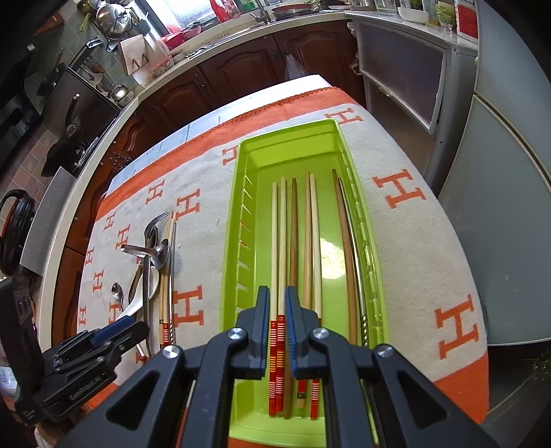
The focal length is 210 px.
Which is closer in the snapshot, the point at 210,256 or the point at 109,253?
the point at 210,256

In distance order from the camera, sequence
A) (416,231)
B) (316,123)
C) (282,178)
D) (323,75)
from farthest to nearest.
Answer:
1. (323,75)
2. (282,178)
3. (316,123)
4. (416,231)

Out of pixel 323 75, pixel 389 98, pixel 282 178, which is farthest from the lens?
pixel 323 75

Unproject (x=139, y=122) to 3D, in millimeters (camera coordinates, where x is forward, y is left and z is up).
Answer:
(750, 661, 557)

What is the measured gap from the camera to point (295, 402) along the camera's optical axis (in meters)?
0.138

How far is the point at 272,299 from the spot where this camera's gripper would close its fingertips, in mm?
61

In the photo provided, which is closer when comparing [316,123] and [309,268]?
[309,268]

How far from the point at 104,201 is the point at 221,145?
1.370ft

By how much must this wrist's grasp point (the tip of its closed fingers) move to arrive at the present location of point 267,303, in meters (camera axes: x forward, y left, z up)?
(-0.026, 0.006, 0.003)

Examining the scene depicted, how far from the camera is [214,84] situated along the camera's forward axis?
78.4cm

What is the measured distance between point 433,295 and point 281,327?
0.454ft

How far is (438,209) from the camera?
0.171 m

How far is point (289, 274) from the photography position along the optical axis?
192 millimetres

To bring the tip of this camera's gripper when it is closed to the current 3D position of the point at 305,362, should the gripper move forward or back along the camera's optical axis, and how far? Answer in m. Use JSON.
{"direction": "back", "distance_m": 0.061}

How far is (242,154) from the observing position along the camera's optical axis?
231 mm

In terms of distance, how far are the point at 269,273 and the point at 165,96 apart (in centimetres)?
108.0

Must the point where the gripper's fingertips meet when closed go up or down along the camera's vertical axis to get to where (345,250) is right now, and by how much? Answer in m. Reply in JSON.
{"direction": "up", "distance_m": 0.025}

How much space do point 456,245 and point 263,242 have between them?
0.200 meters

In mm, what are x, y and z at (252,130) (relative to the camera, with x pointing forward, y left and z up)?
(321, 40, 180)

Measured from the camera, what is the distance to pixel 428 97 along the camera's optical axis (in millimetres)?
392

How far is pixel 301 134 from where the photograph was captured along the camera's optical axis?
225 millimetres

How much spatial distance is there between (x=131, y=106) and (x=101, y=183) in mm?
449

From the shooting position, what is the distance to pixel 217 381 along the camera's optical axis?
0.054 m

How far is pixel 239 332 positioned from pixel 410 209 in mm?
194

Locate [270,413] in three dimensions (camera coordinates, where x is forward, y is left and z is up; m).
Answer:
(0.133, 0.005, -0.149)

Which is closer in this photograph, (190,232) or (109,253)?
(190,232)

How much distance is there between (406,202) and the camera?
0.185 m
